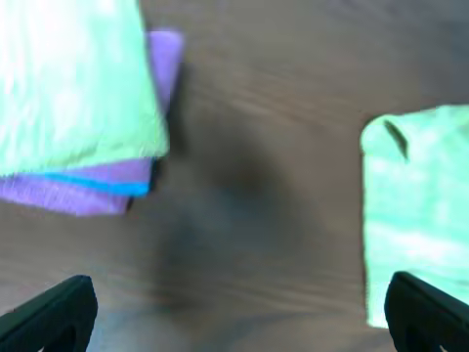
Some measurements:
In which lateral direction, left or right, does the green cloth located at <454, 156> sit relative to the gripper?
(A) left
(B) right
Answer: B
What's the z-distance of the green cloth located at <454, 156> from the camera?
(A) 14.7 inches
(B) 21.4 inches
Answer: A
